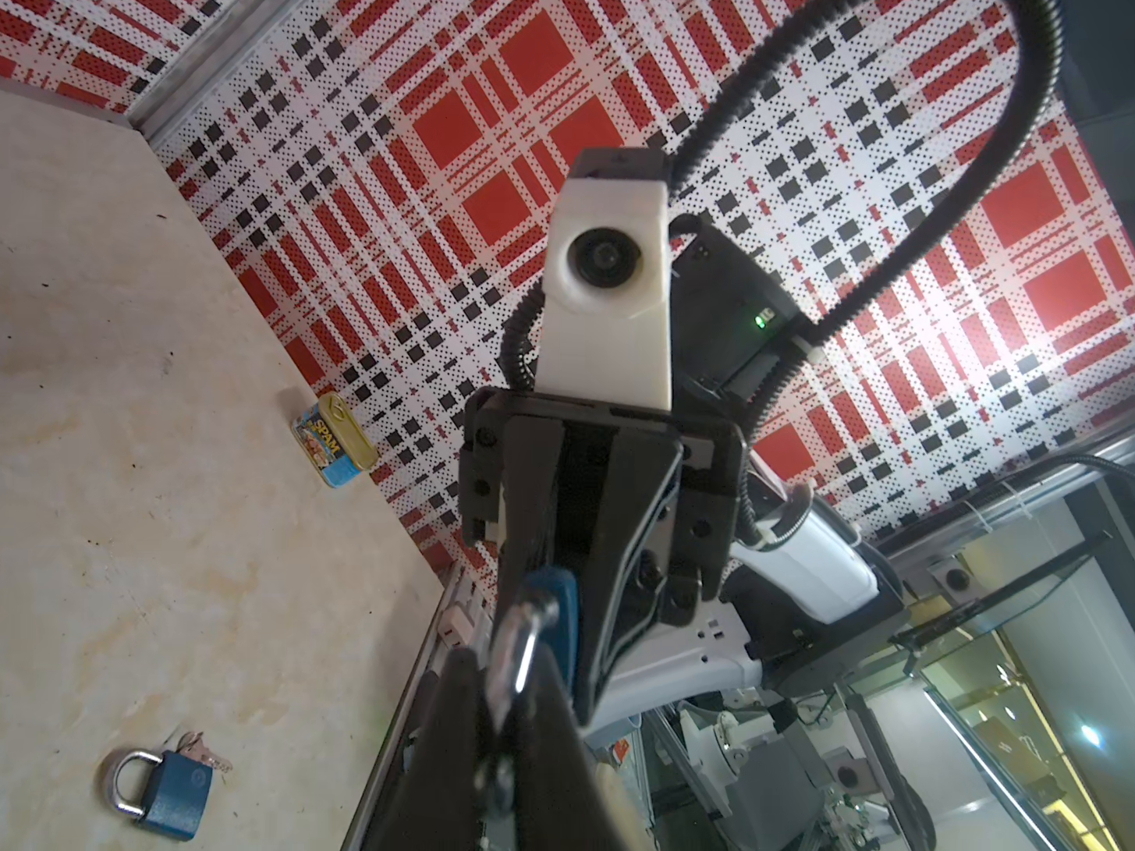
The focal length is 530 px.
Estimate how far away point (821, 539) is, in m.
0.352
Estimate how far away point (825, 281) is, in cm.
66.9
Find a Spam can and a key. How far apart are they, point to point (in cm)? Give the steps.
Spam can: pixel (326, 430), depth ≈ 62.5 cm
Key: pixel (191, 745), depth ≈ 35.5 cm
Difference in the image plane ≈ 17.4 cm
Depth difference = 62.5 - 35.5 = 27.0 cm
Distance = √(difference in the image plane² + depth difference²) = √(17.4² + 27.0²) = 32.1 cm
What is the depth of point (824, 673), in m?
0.422
